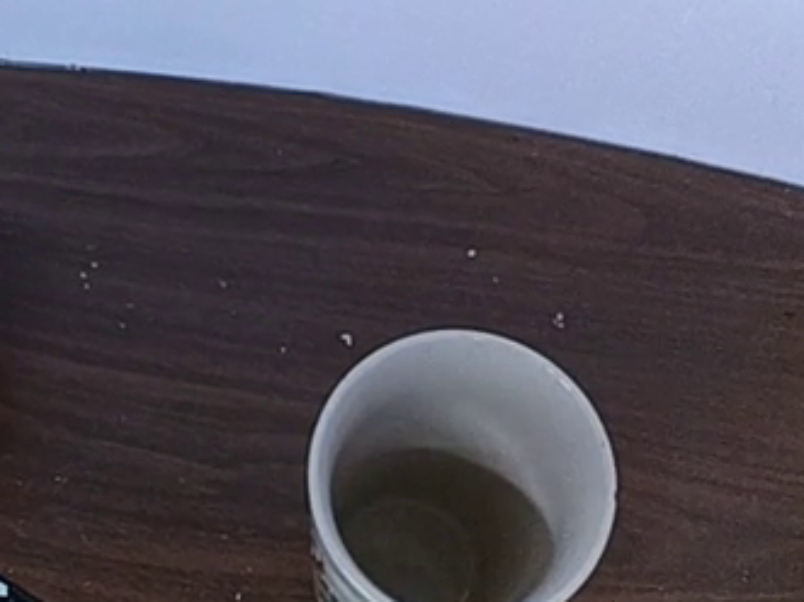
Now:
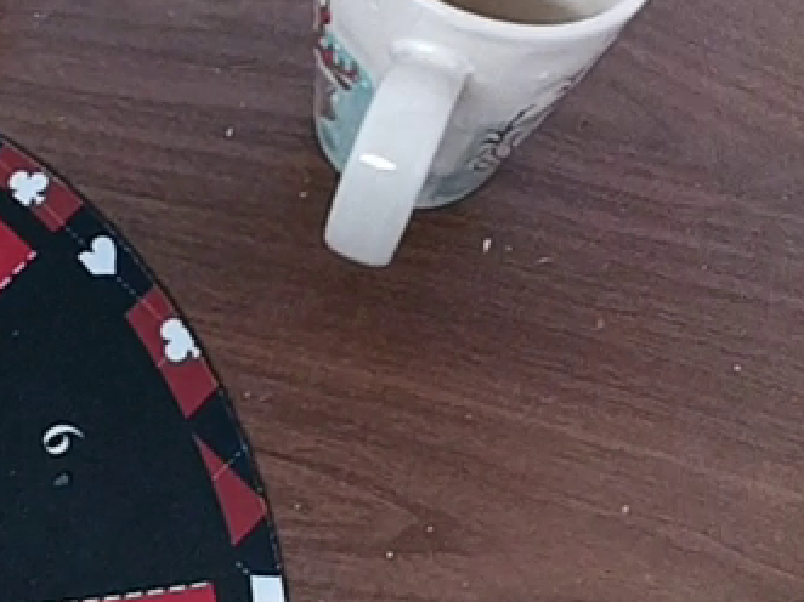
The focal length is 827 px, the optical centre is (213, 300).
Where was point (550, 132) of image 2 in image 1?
hidden
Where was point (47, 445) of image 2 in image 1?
out of view
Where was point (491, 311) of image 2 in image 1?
out of view
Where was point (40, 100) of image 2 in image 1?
[66, 565]
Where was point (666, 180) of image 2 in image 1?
[632, 590]
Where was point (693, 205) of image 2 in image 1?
out of view
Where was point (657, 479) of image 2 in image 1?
out of view
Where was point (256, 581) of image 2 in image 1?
out of view
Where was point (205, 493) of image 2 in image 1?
out of view
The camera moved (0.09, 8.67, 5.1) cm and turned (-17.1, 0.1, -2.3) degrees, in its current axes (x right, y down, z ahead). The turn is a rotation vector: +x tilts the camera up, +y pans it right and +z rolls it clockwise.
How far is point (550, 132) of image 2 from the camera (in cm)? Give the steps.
In image 1: hidden, so can't triangulate
Depth ≈ 30.9 cm
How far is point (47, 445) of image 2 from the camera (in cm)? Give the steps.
In image 1: out of view, so can't triangulate
Depth ≈ 28.5 cm
